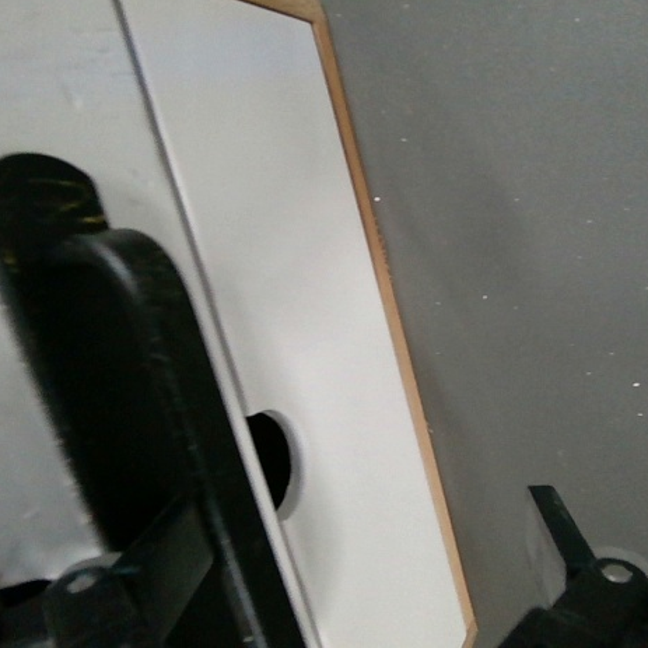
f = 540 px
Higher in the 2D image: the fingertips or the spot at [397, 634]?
the fingertips

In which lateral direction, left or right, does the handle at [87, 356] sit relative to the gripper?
left

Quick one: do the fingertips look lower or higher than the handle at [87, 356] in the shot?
lower

